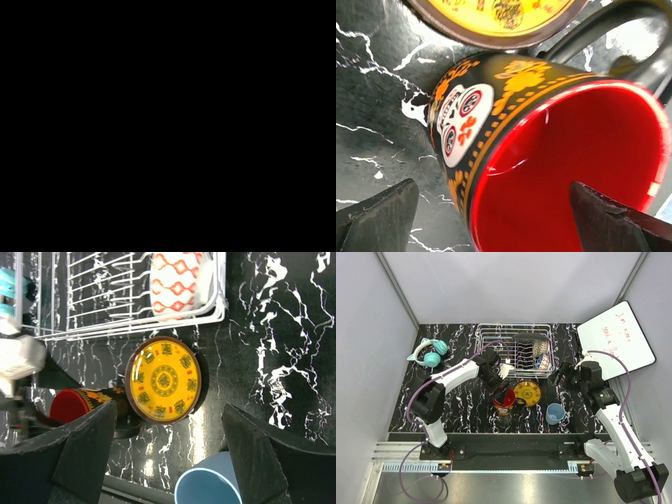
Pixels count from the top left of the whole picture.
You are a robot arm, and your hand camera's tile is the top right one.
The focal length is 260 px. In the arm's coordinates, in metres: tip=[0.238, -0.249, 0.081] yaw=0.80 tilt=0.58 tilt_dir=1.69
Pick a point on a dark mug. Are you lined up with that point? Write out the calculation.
Dark mug: at (504, 116)
Spot straight below the gripper: (462, 142)
Offset right in the image ≈ -0.010 m (as if seen from straight overhead; perspective puts the point's pixel right of the landing spot)
Offset up in the image ≈ 0.050 m
Image right, in the arm's axes = (cos(yaw), sin(yaw)) = (cos(0.80), sin(0.80)) = (0.697, 0.717)
Image up, in the arm's axes = (-sin(yaw), cos(yaw)) = (-0.717, 0.697)
Move = offset right × image right + offset up × image up = -0.010 × (0.697, 0.717) + 0.050 × (-0.717, 0.697) = (-0.043, 0.028) m
New position = tip + move = (0.238, -0.249) + (-0.043, 0.028) = (0.195, -0.221) m
Length of the move = √((-0.043)² + 0.028²) = 0.051 m
Lined up (within 0.02 m)? 0.051 ≥ 0.02, so no
